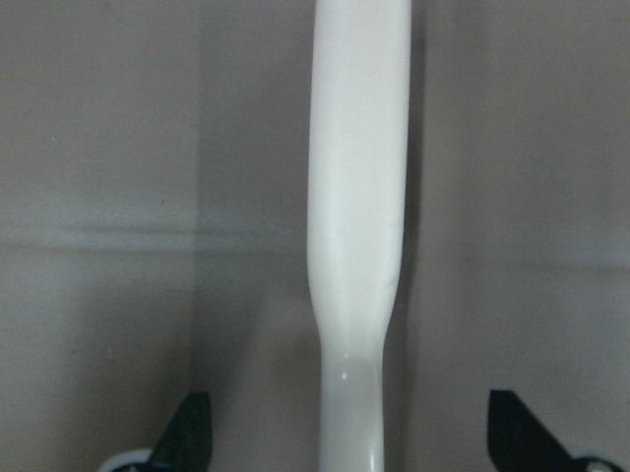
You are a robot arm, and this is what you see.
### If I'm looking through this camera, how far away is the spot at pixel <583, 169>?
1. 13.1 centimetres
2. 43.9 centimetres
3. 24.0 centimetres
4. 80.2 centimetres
3

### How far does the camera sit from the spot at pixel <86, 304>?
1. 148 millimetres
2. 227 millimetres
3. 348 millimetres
2

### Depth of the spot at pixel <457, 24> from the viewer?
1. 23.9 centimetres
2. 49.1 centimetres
1

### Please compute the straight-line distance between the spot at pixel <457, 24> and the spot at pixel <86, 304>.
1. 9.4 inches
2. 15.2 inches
1

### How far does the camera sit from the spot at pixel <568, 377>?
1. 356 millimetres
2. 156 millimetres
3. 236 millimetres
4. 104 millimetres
3

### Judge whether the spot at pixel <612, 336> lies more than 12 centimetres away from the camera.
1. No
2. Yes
2

